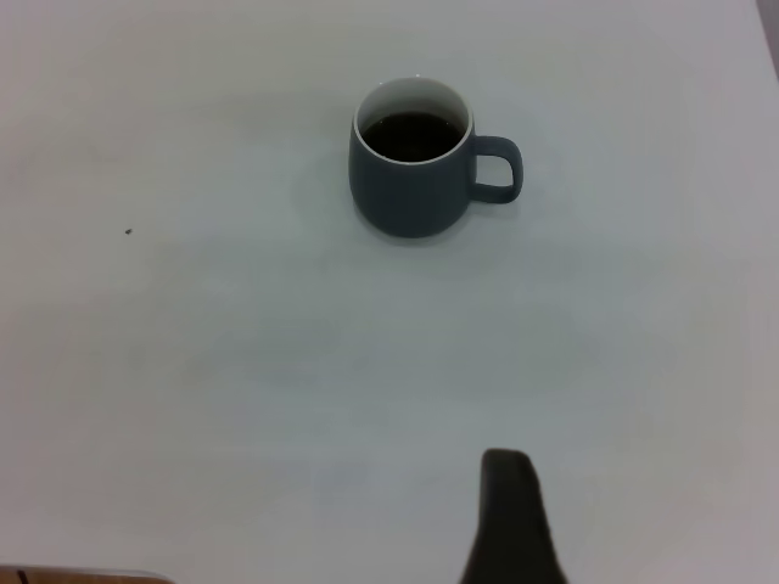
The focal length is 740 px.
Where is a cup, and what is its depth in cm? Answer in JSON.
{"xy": [409, 200], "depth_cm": 50.3}
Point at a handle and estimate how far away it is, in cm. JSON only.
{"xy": [504, 149], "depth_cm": 53.2}
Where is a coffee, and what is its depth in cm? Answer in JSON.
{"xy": [412, 136], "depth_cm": 53.8}
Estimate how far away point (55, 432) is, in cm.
46.8
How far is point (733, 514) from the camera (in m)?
0.452
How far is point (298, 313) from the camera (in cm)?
51.3
